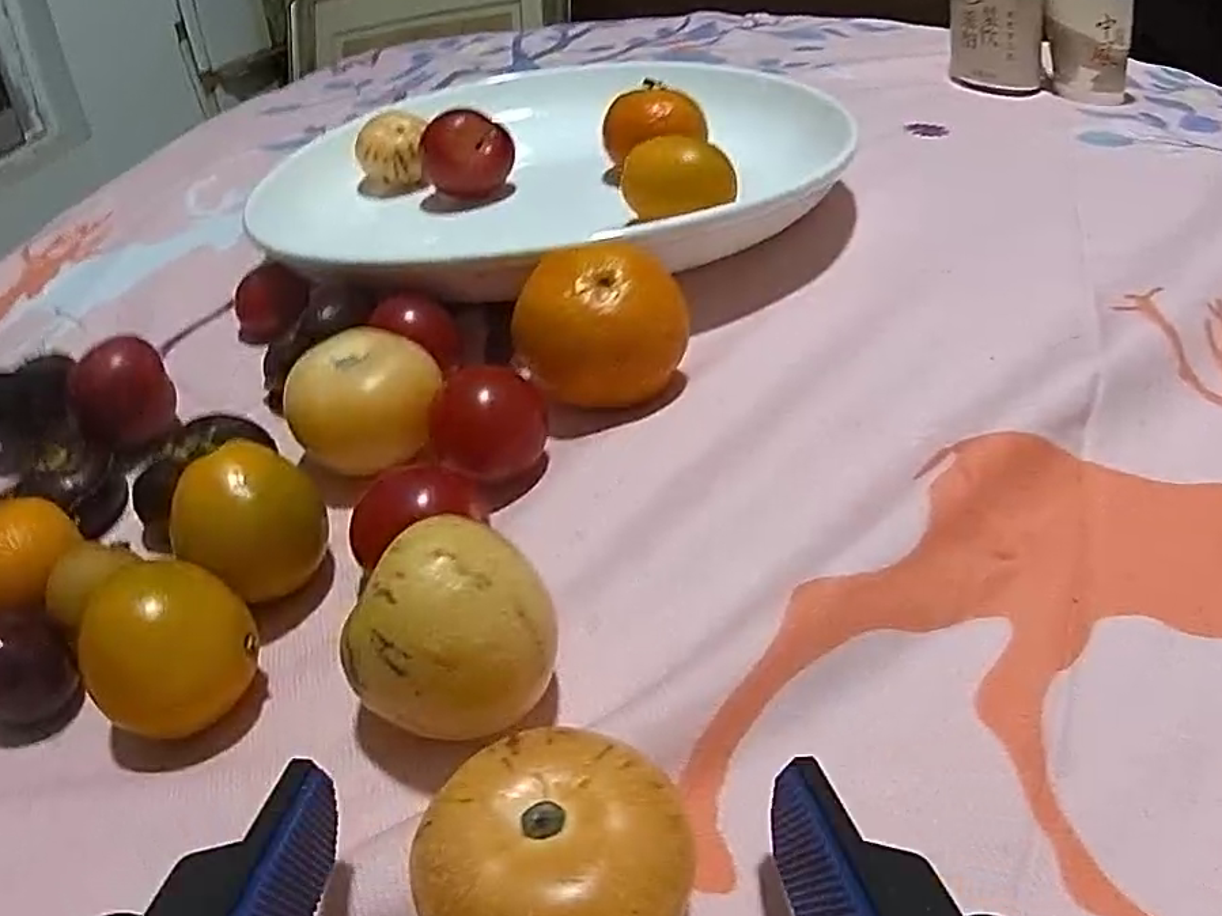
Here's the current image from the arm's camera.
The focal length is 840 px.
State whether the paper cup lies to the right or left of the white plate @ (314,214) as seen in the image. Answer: right
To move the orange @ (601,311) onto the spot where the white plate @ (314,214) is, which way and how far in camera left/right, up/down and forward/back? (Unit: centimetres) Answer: left 12.1 cm; up 9.4 cm; forward 13.9 cm
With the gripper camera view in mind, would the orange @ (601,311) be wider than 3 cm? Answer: yes
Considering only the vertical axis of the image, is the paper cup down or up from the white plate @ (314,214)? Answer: up
